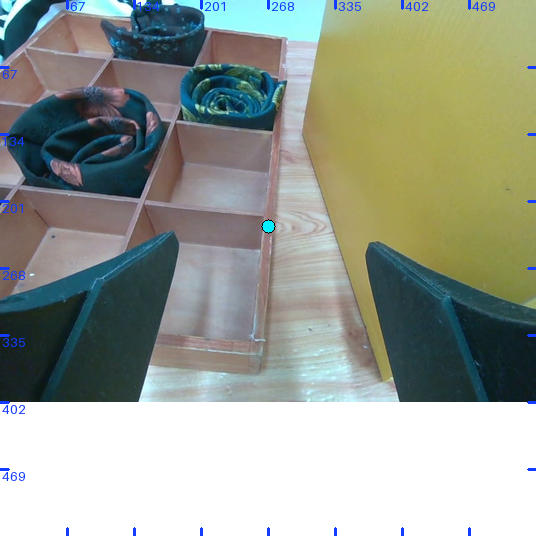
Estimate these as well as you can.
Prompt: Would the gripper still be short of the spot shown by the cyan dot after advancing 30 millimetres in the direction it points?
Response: Yes

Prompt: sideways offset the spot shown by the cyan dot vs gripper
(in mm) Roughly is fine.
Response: 3 millimetres left

